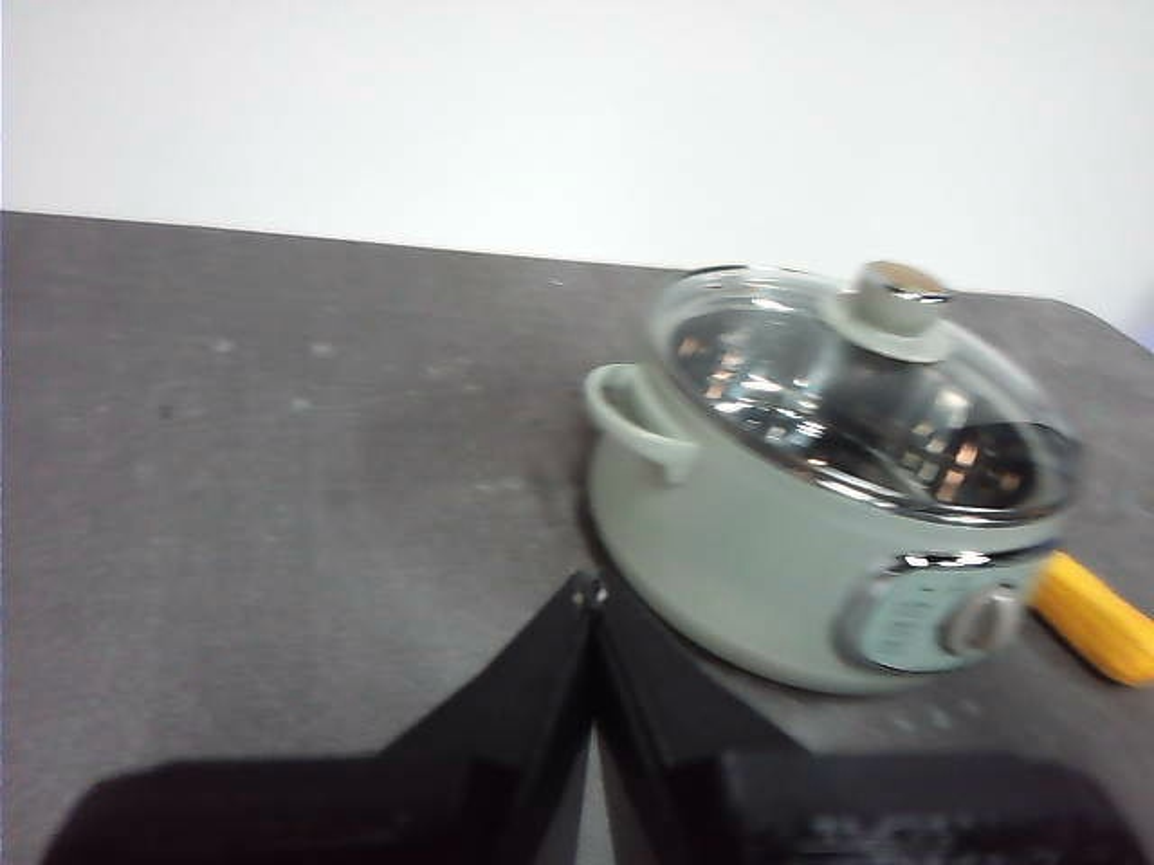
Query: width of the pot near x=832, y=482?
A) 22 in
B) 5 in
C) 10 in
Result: C
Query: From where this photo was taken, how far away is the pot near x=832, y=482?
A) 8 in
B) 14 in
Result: B
